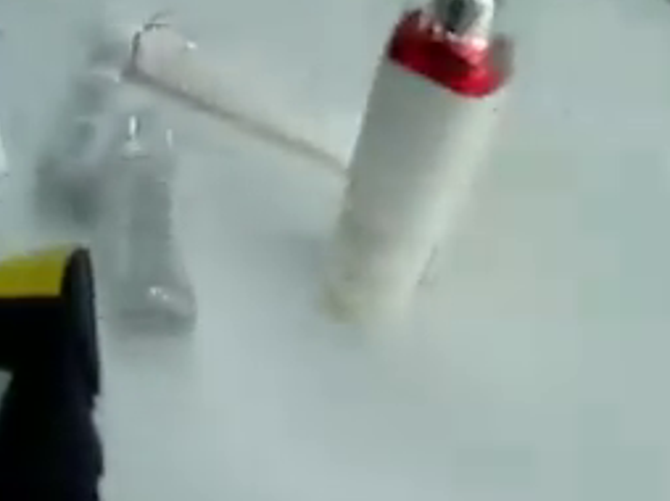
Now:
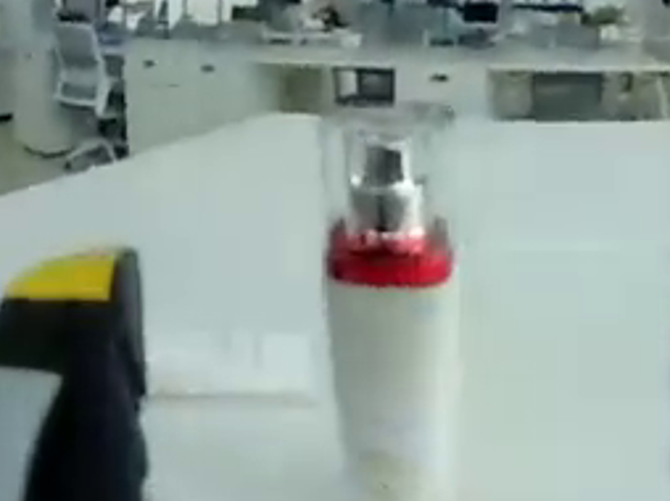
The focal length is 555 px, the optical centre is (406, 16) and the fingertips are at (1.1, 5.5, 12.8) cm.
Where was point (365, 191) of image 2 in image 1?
out of view
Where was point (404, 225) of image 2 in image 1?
[470, 32]
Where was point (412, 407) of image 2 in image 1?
[410, 199]
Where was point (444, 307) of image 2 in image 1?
[478, 119]
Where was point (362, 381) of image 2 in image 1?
[378, 157]
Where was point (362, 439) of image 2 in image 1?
[358, 207]
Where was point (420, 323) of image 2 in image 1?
[451, 124]
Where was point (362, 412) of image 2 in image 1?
[367, 185]
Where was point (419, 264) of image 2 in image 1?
[470, 72]
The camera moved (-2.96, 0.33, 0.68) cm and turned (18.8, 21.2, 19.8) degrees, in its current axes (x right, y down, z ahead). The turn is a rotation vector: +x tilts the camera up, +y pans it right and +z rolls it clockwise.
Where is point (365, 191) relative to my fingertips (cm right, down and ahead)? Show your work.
In image 1: out of view, so can't triangulate
Depth by eye ≈ 15.0 cm
Right of the camera ≈ -1.2 cm
Down from the camera ≈ 4.9 cm
Offset = (right, down, depth) − fingertips = (-1.2, 4.9, 15.0) − (1.1, 5.5, 12.8) = (-2.3, -0.6, 2.2) cm
Would the fingertips close on that exact spot? no
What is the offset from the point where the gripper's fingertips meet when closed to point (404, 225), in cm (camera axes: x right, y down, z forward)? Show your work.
In image 1: (470, 32)
Lens distortion: small
Without the rotation = (470, 32) rotated by (-18.8, -21.2, -19.8) degrees = (297, 236)
Parallax in x = 297 − 404 = -107 px
Pixels from centre = 297 − 406 = -109 px
Depth = (focal length × move right − pixels from centre × move ahead) / parallax = (555 × (-2.96) − (-109) × 0.68) / (-107) = (-1642.8 − (-74.12)) / (-107) = -1568.68 / (-107) = 14.7 cm
Right of the camera ≈ -0.1 cm
Down from the camera ≈ 5.8 cm
Offset = (right, down, depth) − fingertips = (-0.1, 5.8, 14.7) − (1.1, 5.5, 12.8) = (-1.2, 0.3, 1.9) cm
Would the fingertips close on that exact spot? no
